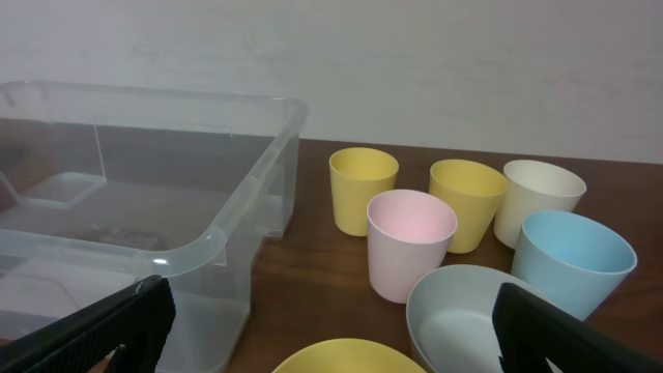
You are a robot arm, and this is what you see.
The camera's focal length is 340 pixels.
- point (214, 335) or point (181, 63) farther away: Point (181, 63)
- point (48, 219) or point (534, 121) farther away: Point (534, 121)
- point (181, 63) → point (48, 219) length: 310 mm
